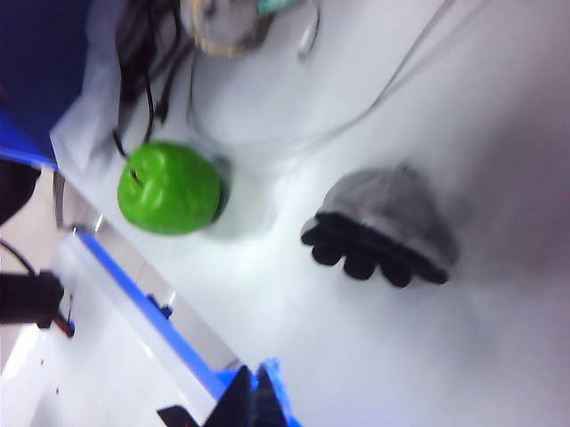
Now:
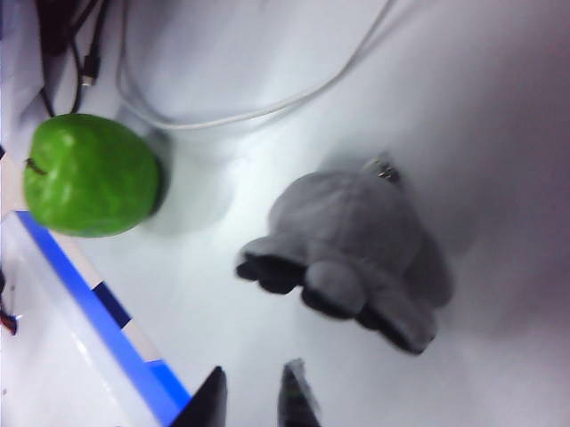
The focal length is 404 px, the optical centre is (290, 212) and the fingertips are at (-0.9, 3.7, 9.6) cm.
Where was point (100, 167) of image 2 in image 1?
[185, 178]
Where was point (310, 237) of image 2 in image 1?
[359, 206]
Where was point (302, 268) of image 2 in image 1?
[356, 224]
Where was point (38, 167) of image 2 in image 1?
[138, 179]
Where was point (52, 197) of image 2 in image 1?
[146, 201]
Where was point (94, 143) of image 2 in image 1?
[182, 160]
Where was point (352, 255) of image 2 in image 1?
[390, 216]
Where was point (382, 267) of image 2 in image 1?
[411, 224]
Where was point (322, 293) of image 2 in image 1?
[370, 240]
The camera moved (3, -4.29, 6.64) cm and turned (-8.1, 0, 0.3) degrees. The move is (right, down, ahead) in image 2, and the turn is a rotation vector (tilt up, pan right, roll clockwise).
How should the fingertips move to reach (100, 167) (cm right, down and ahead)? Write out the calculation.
Same point in image 1: (185, 178)
Lens distortion: small
With the camera's turn undone = (185, 178) rotated by (8.1, 0, -0.3) degrees = (182, 120)
Parallax in x = 182 - 100 = 82 px
Pixels from centre = 182 - 290 = -108 px
Depth = (focal length * move right - pixels from centre * move ahead) / parallax = (404 * 3 - (-108) * 6.64) / 82 = (1212 - (-717.12)) / 82 = 1929.12 / 82 = 23.5 cm
Right of the camera = (x - centre x) * depth / focal length = (100 - 290) * 23.5 / 404 = -11.1 cm
Down from the camera = (y - centre y) * depth / focal length = (167 - 212) * 23.5 / 404 = -2.6 cm
Offset = (right, down, depth) - fingertips = (-11.1, -2.6, 23.5) - (-0.9, 3.7, 9.6) = (-10.2, -6.3, 13.9) cm
Would the fingertips close on that exact spot? no
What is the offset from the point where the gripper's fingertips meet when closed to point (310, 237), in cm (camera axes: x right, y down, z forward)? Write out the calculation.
Same point in image 1: (359, 206)
Lens distortion: small
With the camera's turn undone = (359, 206) rotated by (8.1, 0, -0.3) degrees = (360, 148)
Parallax in y = 148 - 237 = -89 px
Pixels from centre = 148 - 212 = -64 px
Depth = (focal length * move down - pixels from centre * move ahead) / parallax = (404 * (-4.29) - (-64) * 6.64) / (-89) = (-1733.16 - (-424.96)) / (-89) = -1308.2 / (-89) = 14.7 cm
Right of the camera = (x - centre x) * depth / focal length = (310 - 290) * 14.7 / 404 = 0.7 cm
Down from the camera = (y - centre y) * depth / focal length = (237 - 212) * 14.7 / 404 = 0.9 cm
Offset = (right, down, depth) - fingertips = (0.7, 0.9, 14.7) - (-0.9, 3.7, 9.6) = (1.6, -2.8, 5.1) cm
Would the fingertips close on that exact spot? no
